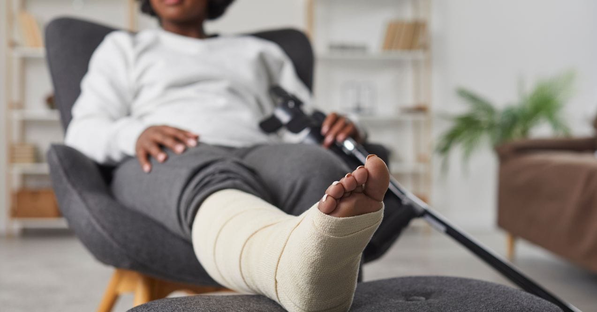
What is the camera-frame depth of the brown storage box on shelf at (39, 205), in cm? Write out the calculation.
Edges: (11, 205), (58, 205)
Physical size parallel to the image plane ≈ 26.2 cm
Size in pixels = 58 - 11 = 47 px
Focal length ≈ 600 px
Depth = focal length * physical size / size in pixels = 600 * 26.2 / 47 = 334.5 cm
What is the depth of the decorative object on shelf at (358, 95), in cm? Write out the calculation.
Edges: (340, 97), (376, 97)
Physical size parallel to the image plane ≈ 22.7 cm
Size in pixels = 376 - 340 = 36 px
Depth = focal length * physical size / size in pixels = 600 * 22.7 / 36 = 378.3 cm
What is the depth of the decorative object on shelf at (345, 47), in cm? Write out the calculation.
Edges: (328, 46), (367, 48)
Physical size parallel to the image plane ≈ 24.2 cm
Size in pixels = sqrt((367 - 328)^2 + (48 - 46)^2) = 39 px
Depth = focal length * physical size / size in pixels = 600 * 24.2 / 39 = 372.3 cm
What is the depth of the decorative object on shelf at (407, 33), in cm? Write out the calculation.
Edges: (383, 36), (426, 36)
Physical size parallel to the image plane ≈ 26.0 cm
Size in pixels = 426 - 383 = 43 px
Depth = focal length * physical size / size in pixels = 600 * 26.0 / 43 = 362.8 cm
